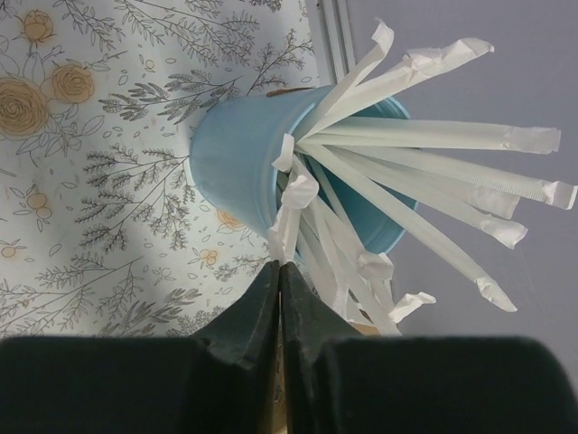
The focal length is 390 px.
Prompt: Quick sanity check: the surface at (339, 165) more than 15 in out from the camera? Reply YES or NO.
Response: NO

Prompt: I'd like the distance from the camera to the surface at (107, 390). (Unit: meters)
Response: 0.030 m or so.

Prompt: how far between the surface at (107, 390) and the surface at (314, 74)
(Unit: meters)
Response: approx 0.367 m

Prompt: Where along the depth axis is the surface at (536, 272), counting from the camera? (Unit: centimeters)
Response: 34.1 cm from the camera.

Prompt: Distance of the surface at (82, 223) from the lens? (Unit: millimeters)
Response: It's about 298 mm away.

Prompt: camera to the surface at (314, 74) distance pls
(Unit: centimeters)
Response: Approximately 36.5 cm.

